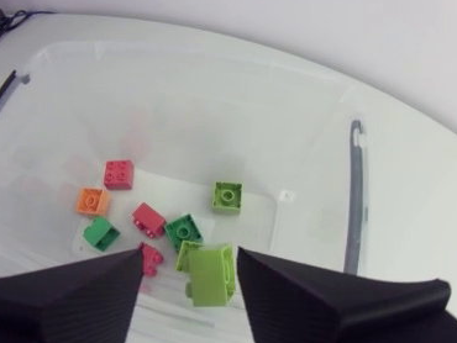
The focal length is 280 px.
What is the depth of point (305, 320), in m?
0.06
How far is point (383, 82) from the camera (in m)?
0.39
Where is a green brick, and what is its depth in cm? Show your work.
Pixel: (225, 189)
Endpoints: (225, 214), (228, 183)
Span in pixels = √((228 - 225)² + (214 - 183)²) = 31 px
Actual span ≈ 3.6 cm
Distance = focal length · actual span / span in pixels = 280 · 3.6 / 31 = 32.5 cm
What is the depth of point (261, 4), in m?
0.39
